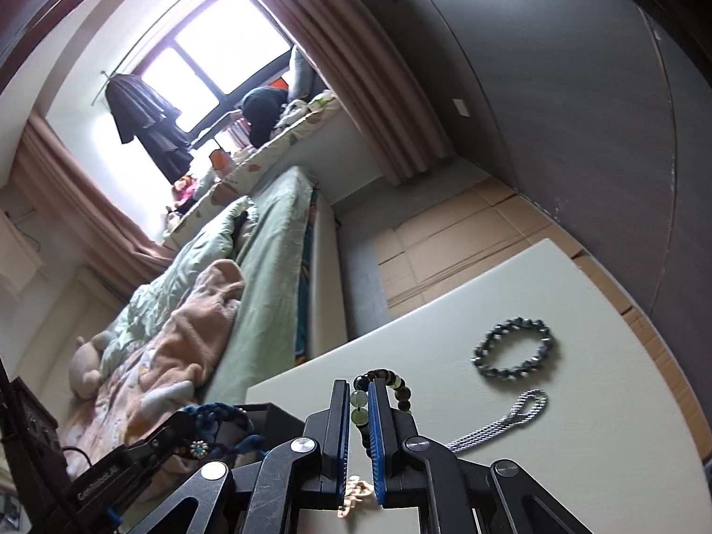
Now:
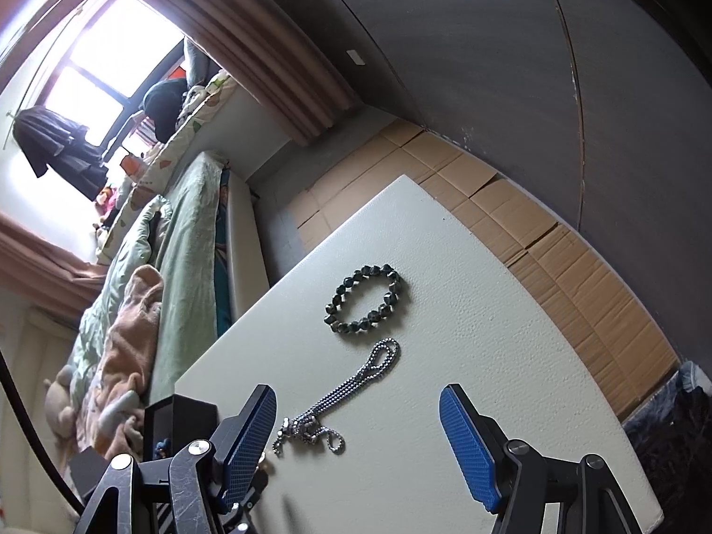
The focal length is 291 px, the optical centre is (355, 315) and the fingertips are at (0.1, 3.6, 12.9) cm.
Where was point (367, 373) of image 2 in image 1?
[515, 418]
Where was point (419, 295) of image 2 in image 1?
[567, 354]
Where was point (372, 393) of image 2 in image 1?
[518, 438]
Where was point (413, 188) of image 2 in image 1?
[559, 253]
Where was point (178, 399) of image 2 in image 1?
[273, 409]
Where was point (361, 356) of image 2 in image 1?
[507, 401]
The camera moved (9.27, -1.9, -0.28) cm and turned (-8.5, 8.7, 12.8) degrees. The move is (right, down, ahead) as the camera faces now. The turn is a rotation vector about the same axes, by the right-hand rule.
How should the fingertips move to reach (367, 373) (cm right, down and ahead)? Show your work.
Same point in image 1: (515, 418)
Lens distortion: too large to triangulate
Estimated depth ≈ 21.5 cm
Right of the camera = (x - centre x) · depth / focal length = (367 - 355) · 21.5 / 291 = 0.9 cm
Down from the camera = (y - centre y) · depth / focal length = (373 - 315) · 21.5 / 291 = 4.3 cm
Offset = (right, down, depth) - fingertips = (0.9, 4.3, 21.5) - (0.1, 3.6, 12.9) = (0.8, 0.7, 8.6) cm
Would the fingertips close on that exact spot? no
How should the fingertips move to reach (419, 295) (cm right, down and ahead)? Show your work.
Same point in image 1: (567, 354)
Lens distortion: too large to triangulate
Estimated depth ≈ 21.4 cm
Right of the camera = (x - centre x) · depth / focal length = (419 - 355) · 21.4 / 291 = 4.7 cm
Down from the camera = (y - centre y) · depth / focal length = (295 - 315) · 21.4 / 291 = -1.5 cm
Offset = (right, down, depth) - fingertips = (4.7, -1.5, 21.4) - (0.1, 3.6, 12.9) = (4.6, -5.1, 8.5) cm
Would the fingertips close on that exact spot? no
